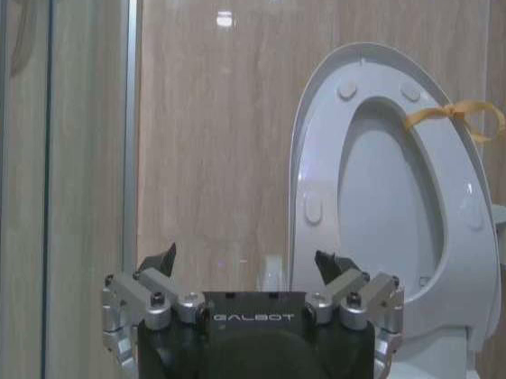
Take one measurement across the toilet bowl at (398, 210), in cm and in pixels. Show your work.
Real span ≈ 35.9 cm
Endpoints: (289, 210), (490, 210)
Span in the image = 490 - 289 = 201 px
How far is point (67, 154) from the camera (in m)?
0.567
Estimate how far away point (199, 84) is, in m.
0.864
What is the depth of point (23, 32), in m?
0.436
